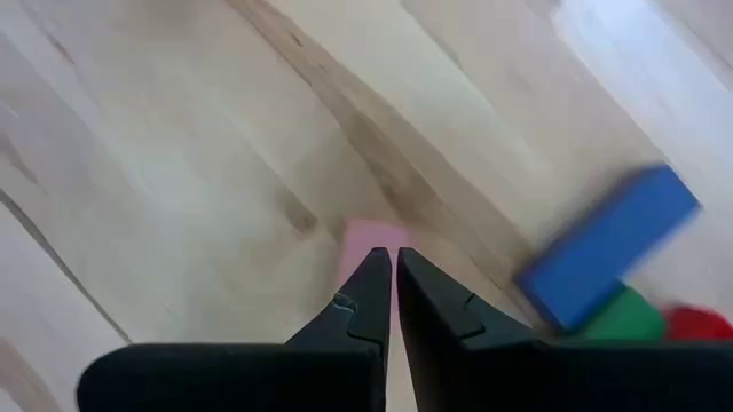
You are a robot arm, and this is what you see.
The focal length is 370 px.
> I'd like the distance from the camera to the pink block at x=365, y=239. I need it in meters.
0.153
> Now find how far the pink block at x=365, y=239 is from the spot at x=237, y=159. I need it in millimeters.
62
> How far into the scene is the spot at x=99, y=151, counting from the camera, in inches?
5.9
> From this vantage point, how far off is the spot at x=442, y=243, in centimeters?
15.5
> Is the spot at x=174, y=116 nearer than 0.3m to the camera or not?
Yes.
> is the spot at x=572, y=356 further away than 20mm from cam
Yes.
